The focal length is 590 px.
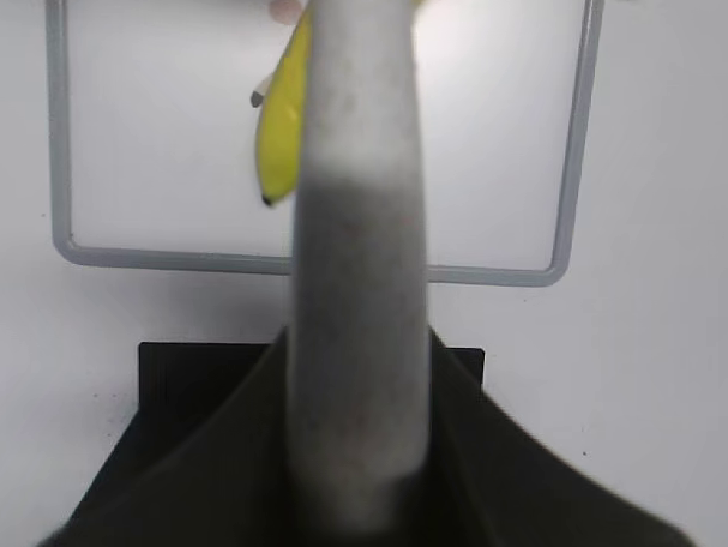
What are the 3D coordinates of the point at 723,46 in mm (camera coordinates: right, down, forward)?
(156, -98, 252)

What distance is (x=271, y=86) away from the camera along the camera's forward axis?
220mm

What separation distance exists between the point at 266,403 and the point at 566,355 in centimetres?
22.5

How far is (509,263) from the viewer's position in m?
0.266

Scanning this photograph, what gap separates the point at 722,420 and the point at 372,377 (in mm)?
287

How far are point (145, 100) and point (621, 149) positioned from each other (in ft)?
0.675

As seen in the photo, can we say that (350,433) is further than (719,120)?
No

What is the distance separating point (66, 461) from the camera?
0.280 metres

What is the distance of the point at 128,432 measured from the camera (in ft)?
0.838

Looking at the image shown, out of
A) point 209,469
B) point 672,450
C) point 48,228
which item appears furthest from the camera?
point 672,450

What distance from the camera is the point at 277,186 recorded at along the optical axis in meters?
0.233

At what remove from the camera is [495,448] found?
77 millimetres

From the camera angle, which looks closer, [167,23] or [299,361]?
[299,361]

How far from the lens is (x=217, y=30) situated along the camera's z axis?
0.769ft

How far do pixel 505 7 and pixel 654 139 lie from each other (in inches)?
3.50

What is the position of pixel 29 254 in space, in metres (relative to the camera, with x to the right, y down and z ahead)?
(-0.145, -0.008, 0.256)

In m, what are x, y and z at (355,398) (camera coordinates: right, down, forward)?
(-0.001, 0.017, 0.079)

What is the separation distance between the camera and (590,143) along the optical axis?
25.9 cm

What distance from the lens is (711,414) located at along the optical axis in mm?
296

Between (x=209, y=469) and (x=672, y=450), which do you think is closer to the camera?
(x=209, y=469)

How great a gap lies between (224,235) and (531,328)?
14.7 cm

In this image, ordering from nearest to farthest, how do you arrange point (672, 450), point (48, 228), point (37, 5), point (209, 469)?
point (209, 469)
point (37, 5)
point (48, 228)
point (672, 450)

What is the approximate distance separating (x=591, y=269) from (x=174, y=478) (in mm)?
242
